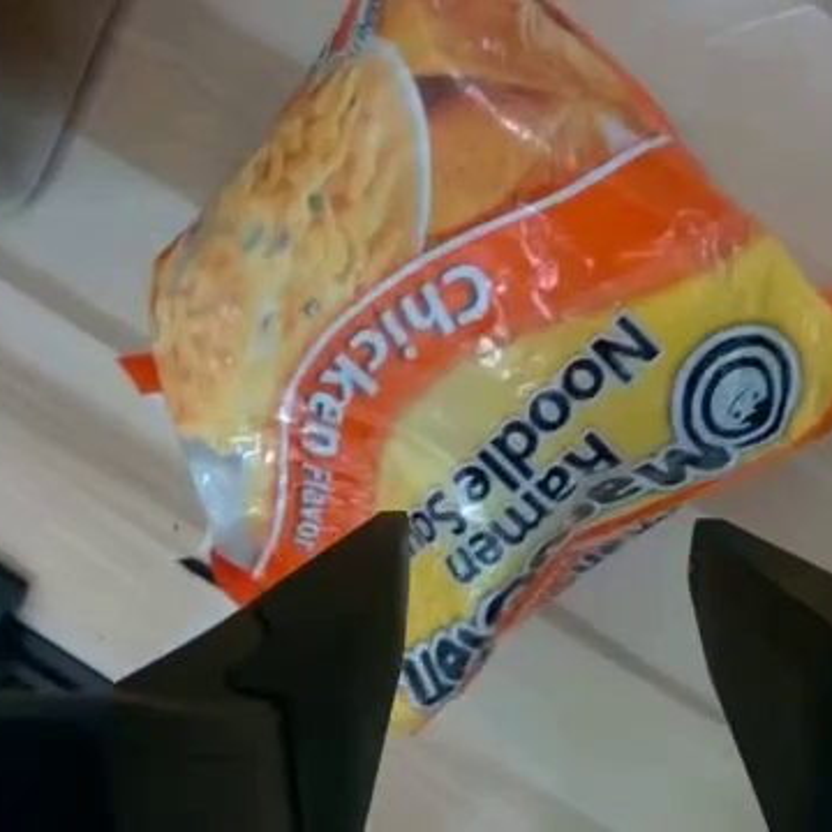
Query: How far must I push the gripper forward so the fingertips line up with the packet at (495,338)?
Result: 1.5 centimeters.
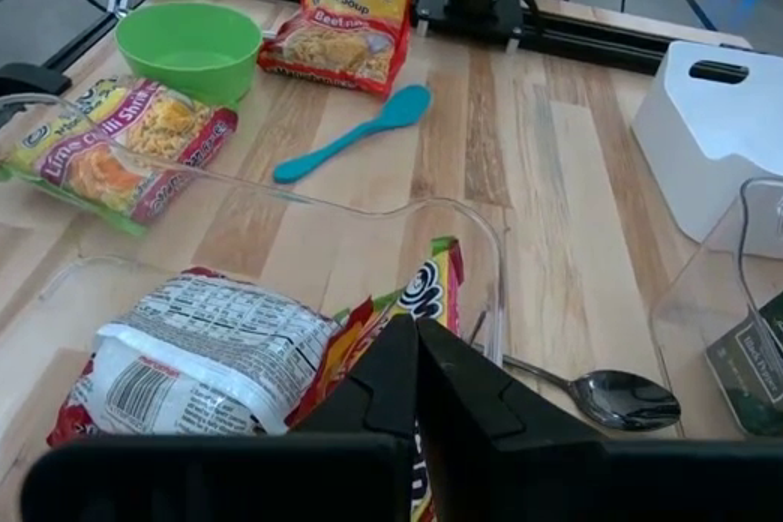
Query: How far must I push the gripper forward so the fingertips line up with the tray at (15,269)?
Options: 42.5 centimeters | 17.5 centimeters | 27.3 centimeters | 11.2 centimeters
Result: 17.5 centimeters
